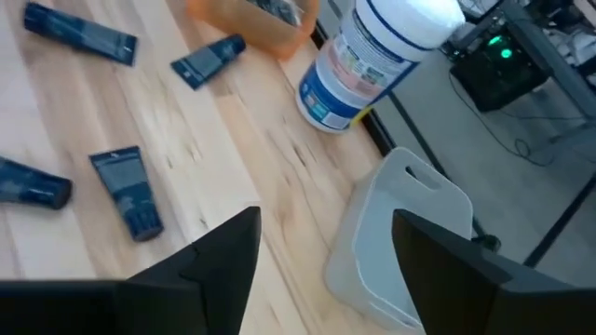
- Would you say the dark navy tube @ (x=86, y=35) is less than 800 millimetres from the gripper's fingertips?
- Yes.
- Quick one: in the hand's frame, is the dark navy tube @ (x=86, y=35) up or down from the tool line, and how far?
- Up 77 millimetres.
